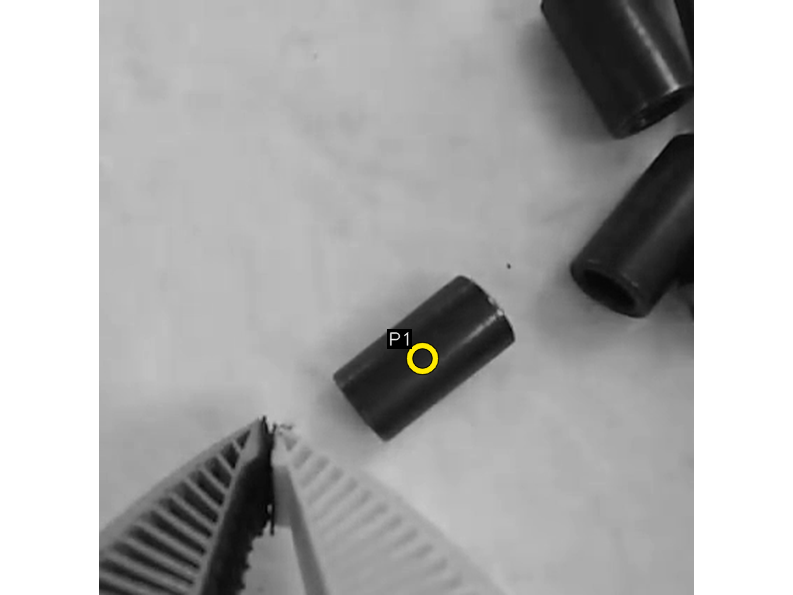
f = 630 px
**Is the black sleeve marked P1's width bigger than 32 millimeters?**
No.

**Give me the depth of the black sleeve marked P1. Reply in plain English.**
It's 136 millimeters away.

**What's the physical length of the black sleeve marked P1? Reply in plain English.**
Maybe 38 millimeters.

